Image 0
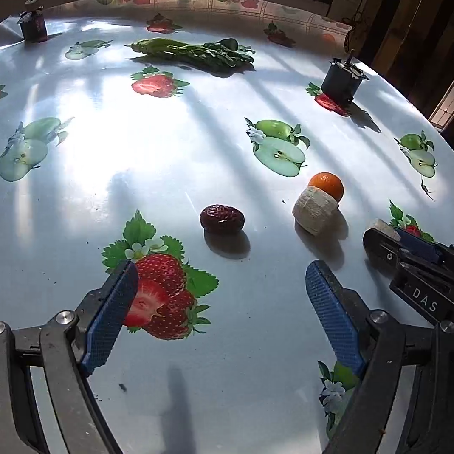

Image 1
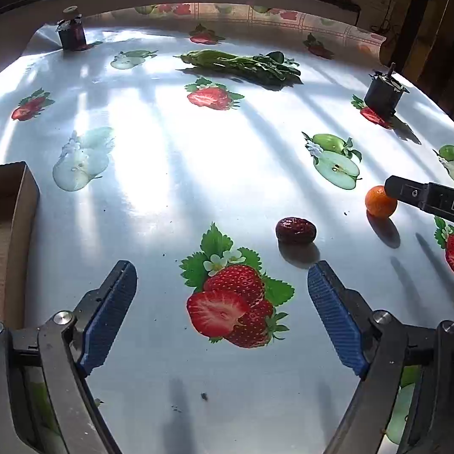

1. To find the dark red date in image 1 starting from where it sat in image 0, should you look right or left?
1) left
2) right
2) right
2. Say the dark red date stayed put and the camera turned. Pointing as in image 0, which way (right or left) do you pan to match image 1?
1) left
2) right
1) left
